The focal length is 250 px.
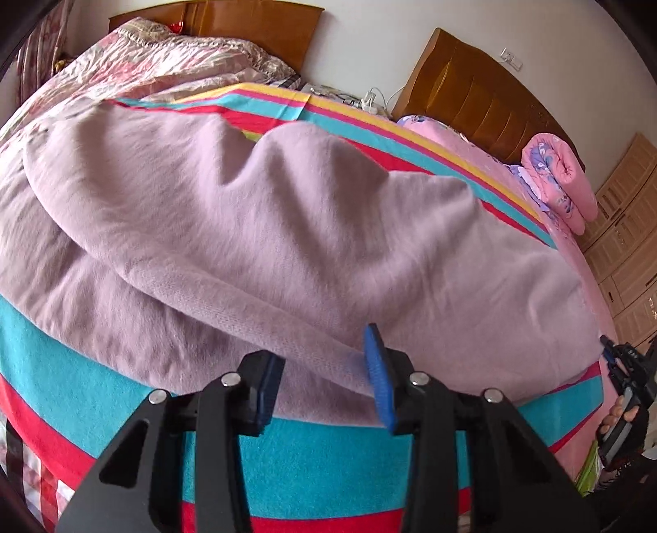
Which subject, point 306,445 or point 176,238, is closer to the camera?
point 306,445

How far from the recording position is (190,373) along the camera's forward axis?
10.8 cm

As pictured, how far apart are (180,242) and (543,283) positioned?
1.331 ft

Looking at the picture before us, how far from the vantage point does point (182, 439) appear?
0.198 ft

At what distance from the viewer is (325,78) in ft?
3.909

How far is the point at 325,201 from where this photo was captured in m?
0.182

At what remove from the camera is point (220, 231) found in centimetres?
15.8

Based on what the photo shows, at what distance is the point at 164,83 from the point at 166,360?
930 mm

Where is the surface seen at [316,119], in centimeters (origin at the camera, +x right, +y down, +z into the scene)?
(-1.7, -21.9, 32.4)

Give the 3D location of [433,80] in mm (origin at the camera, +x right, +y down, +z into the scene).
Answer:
(597, -1070, 1046)

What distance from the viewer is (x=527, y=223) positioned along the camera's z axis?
42.3cm

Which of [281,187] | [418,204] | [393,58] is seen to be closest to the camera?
[281,187]

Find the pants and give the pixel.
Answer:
[255, 229]

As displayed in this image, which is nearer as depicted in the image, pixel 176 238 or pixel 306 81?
pixel 176 238

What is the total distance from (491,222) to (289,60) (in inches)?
56.79

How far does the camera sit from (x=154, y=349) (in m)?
0.106

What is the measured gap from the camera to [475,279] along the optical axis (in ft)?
0.688

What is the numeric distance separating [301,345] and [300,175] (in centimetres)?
13.1
